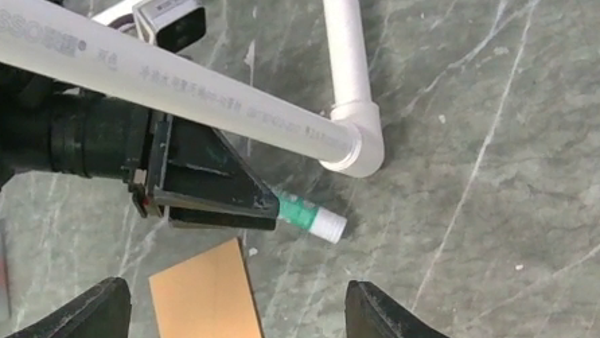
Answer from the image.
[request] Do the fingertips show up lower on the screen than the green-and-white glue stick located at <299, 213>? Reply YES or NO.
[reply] YES.
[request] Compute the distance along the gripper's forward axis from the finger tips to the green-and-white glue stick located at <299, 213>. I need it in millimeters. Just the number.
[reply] 181
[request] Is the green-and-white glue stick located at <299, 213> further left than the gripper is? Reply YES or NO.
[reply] NO.
